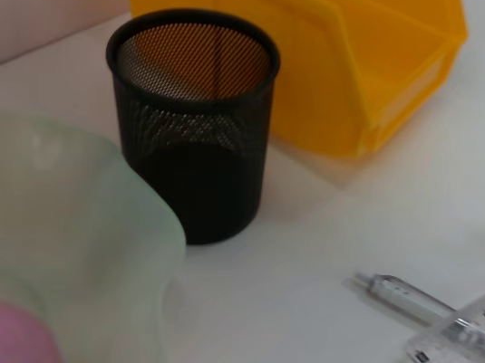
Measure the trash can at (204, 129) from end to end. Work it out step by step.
Physical size ≈ 12.8 cm
Edges: (185, 9), (223, 239)
Size in the image = sqrt((223 - 185)^2 + (239 - 9)^2) = 233 px
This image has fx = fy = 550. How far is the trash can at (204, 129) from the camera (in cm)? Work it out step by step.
Depth = focal length * physical size / size in the image = 550 * 12.8 / 233 = 30.2 cm
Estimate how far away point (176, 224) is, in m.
0.252
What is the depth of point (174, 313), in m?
0.279
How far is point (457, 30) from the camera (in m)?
0.389
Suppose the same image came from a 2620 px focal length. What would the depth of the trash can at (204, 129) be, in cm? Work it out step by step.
Depth = focal length * physical size / size in the image = 2620 * 12.8 / 233 = 143.9 cm
